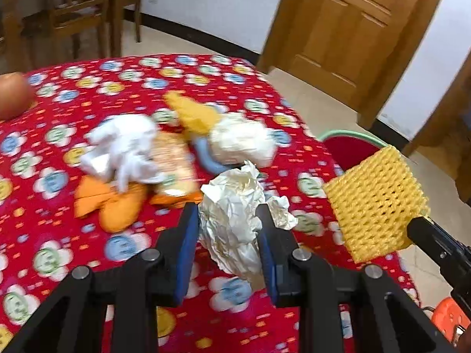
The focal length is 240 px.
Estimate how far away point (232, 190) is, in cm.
11.2
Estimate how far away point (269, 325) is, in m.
0.157
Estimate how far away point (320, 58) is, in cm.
167.5
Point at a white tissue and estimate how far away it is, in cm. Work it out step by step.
Pixel: (237, 139)
Opposite edges: (208, 136), (275, 142)
Size in pixels = sqrt((275 - 208)^2 + (142 - 136)^2) = 67 px
Real size ≈ 6.5 cm
Depth = focal length * real size / size in pixels = 240 * 6.5 / 67 = 23.3 cm
